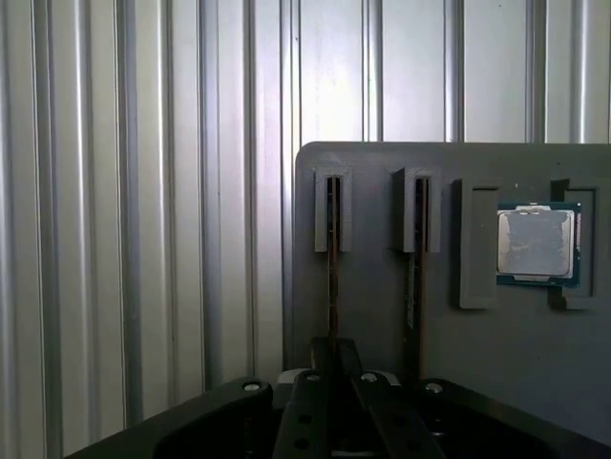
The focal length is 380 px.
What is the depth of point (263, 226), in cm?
18.1
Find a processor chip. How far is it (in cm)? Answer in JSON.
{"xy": [539, 233], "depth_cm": 16.4}
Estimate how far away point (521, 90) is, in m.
0.178
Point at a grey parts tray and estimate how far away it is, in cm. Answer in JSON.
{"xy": [529, 346], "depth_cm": 17.5}
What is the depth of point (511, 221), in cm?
16.6
